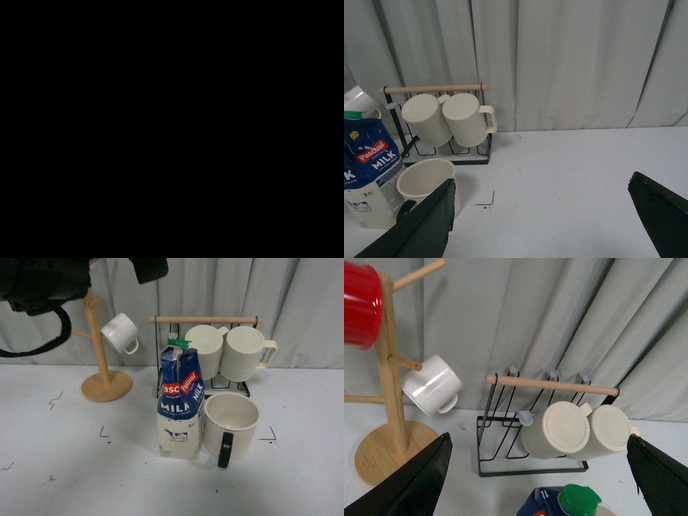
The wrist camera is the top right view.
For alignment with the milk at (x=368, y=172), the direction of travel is left.
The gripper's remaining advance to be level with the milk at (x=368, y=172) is 16.4 centimetres.
